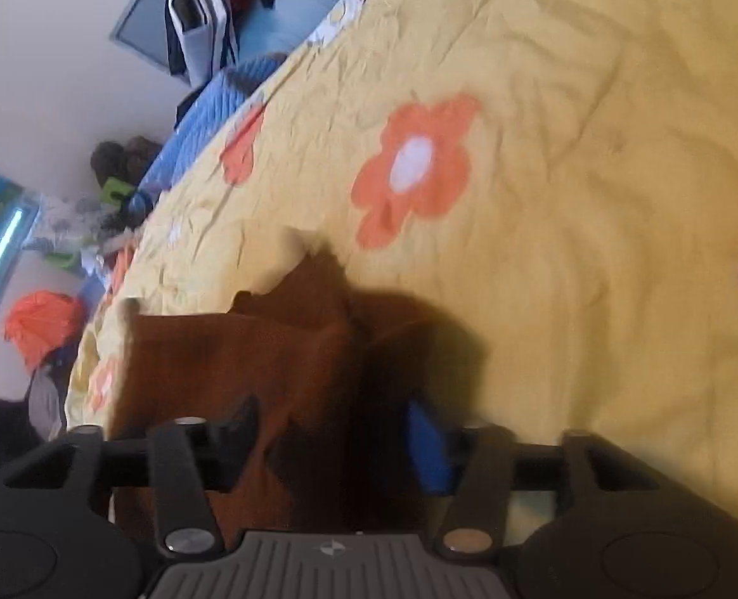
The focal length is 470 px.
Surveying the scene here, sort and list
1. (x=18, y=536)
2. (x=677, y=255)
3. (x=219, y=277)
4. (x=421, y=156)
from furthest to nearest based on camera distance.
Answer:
(x=219, y=277) → (x=421, y=156) → (x=677, y=255) → (x=18, y=536)

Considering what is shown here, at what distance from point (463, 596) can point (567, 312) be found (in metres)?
0.116

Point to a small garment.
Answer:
[234,368]

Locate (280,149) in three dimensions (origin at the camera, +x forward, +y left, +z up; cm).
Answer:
(40.9, 7.9, 13.6)

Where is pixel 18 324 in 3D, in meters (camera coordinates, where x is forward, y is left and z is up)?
(1.365, 1.259, -0.095)

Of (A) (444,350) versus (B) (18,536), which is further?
(A) (444,350)

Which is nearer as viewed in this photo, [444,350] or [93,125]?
[444,350]

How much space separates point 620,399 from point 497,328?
5.7 centimetres

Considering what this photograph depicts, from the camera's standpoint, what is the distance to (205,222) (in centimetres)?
48.8

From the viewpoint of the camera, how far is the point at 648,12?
0.151 metres

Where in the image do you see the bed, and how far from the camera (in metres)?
[589,120], 0.164 metres

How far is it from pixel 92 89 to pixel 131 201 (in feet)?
6.132

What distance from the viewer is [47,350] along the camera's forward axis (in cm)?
132.2

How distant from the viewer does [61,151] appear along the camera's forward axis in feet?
8.204

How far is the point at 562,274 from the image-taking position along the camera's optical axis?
0.154 meters

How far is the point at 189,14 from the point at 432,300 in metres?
1.753

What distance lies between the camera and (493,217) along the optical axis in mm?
191

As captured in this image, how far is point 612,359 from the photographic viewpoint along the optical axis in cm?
13.0

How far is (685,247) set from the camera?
120mm
